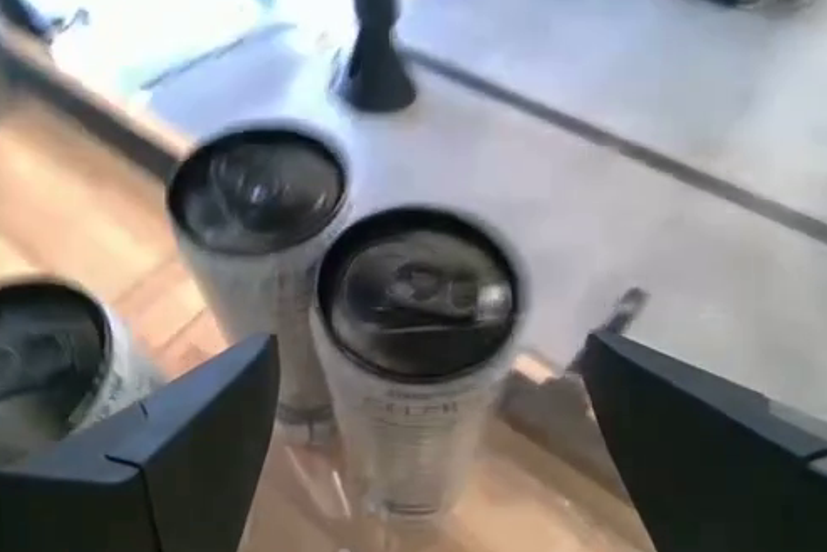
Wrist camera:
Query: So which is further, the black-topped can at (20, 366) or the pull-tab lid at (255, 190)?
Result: The more distant is the pull-tab lid.
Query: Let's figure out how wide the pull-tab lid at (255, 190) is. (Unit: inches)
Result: 2.0 inches wide.
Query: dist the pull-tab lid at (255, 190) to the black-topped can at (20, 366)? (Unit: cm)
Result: Roughly 7.5 centimeters in a straight line.
